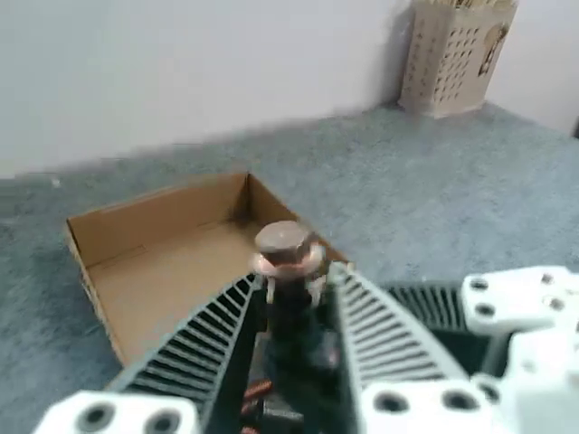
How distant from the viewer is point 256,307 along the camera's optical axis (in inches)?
4.73

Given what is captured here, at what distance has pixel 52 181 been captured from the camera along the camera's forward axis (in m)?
0.427

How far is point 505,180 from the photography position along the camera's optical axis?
49.5 centimetres

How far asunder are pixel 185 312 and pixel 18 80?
277mm

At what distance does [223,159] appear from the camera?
0.489 m

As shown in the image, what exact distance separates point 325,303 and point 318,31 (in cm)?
48.0

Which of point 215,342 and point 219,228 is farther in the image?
point 219,228

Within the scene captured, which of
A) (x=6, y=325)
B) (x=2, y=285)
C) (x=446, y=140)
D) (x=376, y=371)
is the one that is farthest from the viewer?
(x=446, y=140)

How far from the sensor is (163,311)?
30.1 cm

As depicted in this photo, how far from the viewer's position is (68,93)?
0.411 m

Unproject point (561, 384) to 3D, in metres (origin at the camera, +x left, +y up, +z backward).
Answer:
(-0.061, -0.038, -0.092)

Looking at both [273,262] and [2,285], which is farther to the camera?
[2,285]

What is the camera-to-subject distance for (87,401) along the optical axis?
0.243ft

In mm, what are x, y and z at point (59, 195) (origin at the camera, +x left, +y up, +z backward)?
(229, 21, -408)

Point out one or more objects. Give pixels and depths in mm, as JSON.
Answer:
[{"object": "dark sleeve", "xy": [298, 326], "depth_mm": 125}, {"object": "bolt", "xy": [286, 249], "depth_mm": 118}]

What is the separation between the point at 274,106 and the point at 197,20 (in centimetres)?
15.0

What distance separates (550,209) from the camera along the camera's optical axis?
1.483ft

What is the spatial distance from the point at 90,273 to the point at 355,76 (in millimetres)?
449
